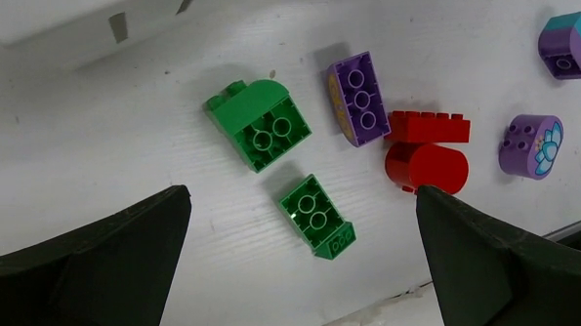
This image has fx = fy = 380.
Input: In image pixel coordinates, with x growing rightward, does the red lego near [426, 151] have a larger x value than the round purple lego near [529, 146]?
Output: no
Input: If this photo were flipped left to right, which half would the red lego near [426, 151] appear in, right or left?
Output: left
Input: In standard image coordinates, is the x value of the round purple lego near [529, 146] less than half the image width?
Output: no
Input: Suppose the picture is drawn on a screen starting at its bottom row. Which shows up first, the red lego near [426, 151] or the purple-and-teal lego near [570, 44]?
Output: the red lego
